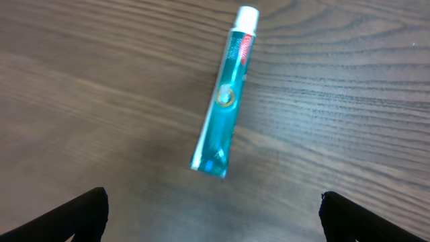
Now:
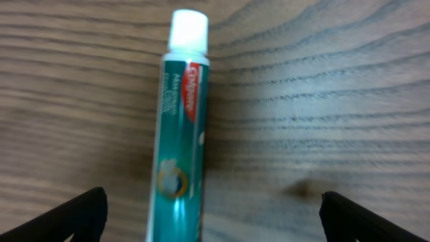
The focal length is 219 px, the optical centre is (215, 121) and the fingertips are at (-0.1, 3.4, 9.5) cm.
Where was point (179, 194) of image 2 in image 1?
[228, 104]
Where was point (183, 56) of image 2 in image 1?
[243, 30]
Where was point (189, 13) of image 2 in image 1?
[248, 8]
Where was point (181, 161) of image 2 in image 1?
[233, 86]
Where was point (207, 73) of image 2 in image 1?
[253, 42]
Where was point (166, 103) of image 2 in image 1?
[230, 53]
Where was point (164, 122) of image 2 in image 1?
[227, 62]
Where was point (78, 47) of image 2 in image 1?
[176, 18]
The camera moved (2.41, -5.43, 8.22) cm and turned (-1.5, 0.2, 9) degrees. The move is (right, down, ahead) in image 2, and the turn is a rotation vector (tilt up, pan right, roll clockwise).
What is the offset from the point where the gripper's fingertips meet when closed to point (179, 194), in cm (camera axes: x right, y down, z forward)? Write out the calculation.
In image 1: (228, 104)
Lens distortion: small
Without the rotation = (228, 104) rotated by (1.5, -0.2, -9) degrees = (224, 96)
Shift in y = 96 - 194 = -98 px
Pixels from centre = 96 - 121 = -25 px
Depth = (focal length * move down - pixels from centre * move ahead) / shift = (219 * (-5.43) - (-25) * 8.22) / (-98) = (-1189.17 - (-205.5)) / (-98) = -983.67 / (-98) = 10.0 cm
Right of the camera = (x - centre x) * depth / focal length = (179 - 215) * 10.0 / 219 = -1.6 cm
Down from the camera = (y - centre y) * depth / focal length = (194 - 121) * 10.0 / 219 = 3.3 cm
From the fingertips = (right, down, depth) - fingertips = (-1.6, 3.3, 10.0) - (-0.1, 3.4, 9.5) = (-1.5, -0.1, 0.5) cm
Between the fingers? yes
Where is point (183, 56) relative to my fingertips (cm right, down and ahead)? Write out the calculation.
In image 1: (243, 30)
Lens distortion: small
Without the rotation = (243, 30) rotated by (1.5, -0.2, -9) degrees = (227, 20)
Shift in x = 227 - 183 = 44 px
Pixels from centre = 227 - 215 = 12 px
Depth = (focal length * move right - pixels from centre * move ahead) / shift = (219 * 2.41 - 12 * 8.22) / 44 = (527.79 - 98.64) / 44 = 429.15 / 44 = 9.8 cm
Right of the camera = (x - centre x) * depth / focal length = (183 - 215) * 9.8 / 219 = -1.4 cm
Down from the camera = (y - centre y) * depth / focal length = (56 - 121) * 9.8 / 219 = -2.9 cm
From the fingertips = (right, down, depth) - fingertips = (-1.4, -2.9, 9.8) - (-0.1, 3.4, 9.5) = (-1.3, -6.3, 0.3) cm
Between the fingers? no
